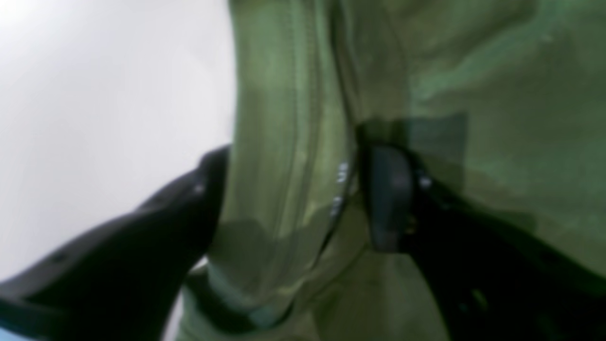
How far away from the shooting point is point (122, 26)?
0.097 m

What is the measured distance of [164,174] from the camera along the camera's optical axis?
0.383 ft

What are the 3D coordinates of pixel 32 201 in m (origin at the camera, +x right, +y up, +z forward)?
(-0.145, -0.015, 0.133)

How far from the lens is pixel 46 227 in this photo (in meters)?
0.138

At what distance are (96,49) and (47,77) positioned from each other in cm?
3.0

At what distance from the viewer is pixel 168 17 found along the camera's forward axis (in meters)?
0.094

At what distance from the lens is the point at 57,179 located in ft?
0.412

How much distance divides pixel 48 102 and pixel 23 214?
0.071 m

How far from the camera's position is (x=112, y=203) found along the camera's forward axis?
0.126 meters

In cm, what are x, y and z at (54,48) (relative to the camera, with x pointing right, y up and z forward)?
(-10.4, 5.1, 10.3)

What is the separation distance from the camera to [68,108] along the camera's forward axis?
0.112 metres

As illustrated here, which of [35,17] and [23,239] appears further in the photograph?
[23,239]

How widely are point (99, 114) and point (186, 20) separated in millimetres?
58

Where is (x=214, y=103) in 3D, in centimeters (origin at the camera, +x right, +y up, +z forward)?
(-3.8, 2.8, 10.3)

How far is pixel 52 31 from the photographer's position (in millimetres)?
101

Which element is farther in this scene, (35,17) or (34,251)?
(34,251)

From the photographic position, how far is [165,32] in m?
0.096

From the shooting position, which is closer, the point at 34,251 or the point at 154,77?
the point at 154,77

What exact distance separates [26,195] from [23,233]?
27mm

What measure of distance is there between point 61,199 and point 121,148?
0.168ft

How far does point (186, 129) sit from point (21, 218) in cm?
11.8
